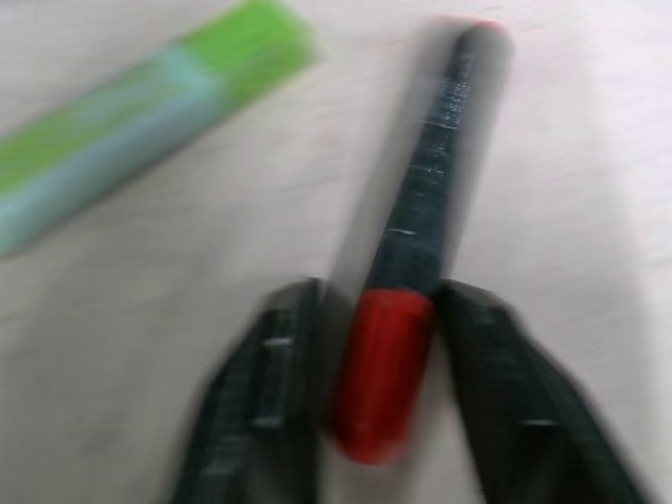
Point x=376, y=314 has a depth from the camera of 0.09 m.
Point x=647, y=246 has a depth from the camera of 0.11 m.
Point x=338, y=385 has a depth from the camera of 0.09 m.
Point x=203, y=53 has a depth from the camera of 0.12 m.
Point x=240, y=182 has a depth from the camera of 0.11 m.
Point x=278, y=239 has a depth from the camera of 0.11 m.
